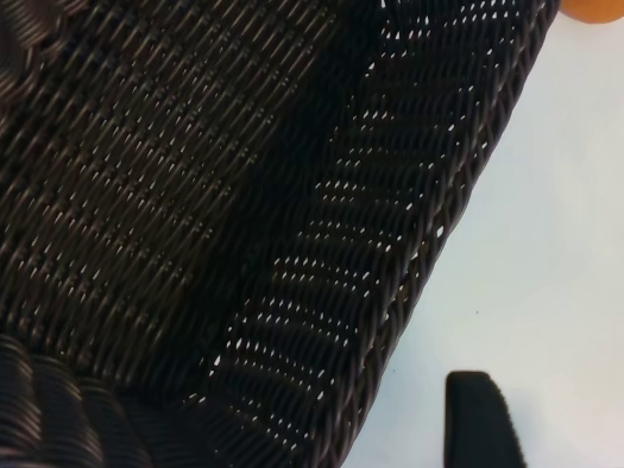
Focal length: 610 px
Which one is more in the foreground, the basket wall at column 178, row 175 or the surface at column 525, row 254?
the basket wall at column 178, row 175
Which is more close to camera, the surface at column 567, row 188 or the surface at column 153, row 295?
the surface at column 153, row 295
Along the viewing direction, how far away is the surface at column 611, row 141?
15.9 inches
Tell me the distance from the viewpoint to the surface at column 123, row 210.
10.0 inches
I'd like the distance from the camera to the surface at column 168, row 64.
10.1 inches
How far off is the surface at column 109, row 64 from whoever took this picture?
9.6 inches
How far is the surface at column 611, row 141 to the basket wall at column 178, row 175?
11.6 inches
